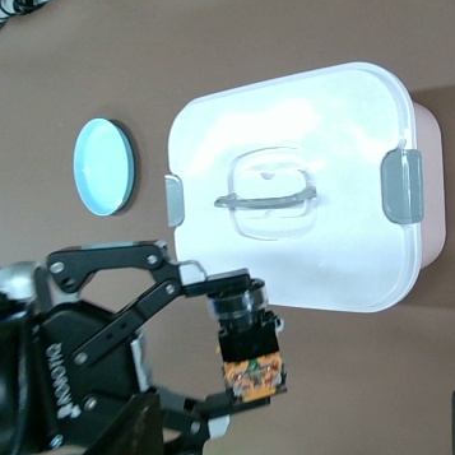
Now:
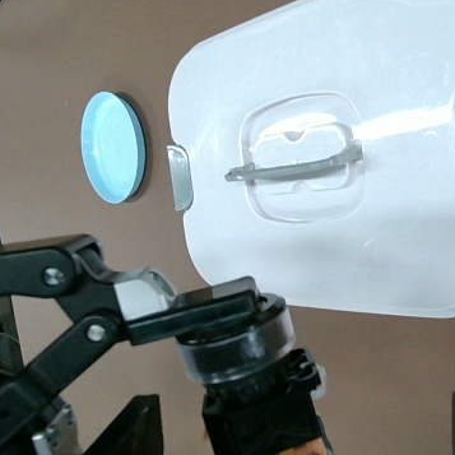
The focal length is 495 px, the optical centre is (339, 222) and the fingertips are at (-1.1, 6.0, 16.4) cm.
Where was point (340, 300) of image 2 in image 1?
[294, 298]
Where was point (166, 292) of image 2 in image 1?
[203, 272]
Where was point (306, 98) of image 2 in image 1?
[277, 149]
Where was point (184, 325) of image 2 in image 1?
[212, 289]
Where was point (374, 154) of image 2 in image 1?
[324, 194]
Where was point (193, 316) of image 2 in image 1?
[217, 284]
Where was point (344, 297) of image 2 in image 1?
[297, 296]
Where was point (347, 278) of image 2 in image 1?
[300, 282]
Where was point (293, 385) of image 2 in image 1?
[266, 323]
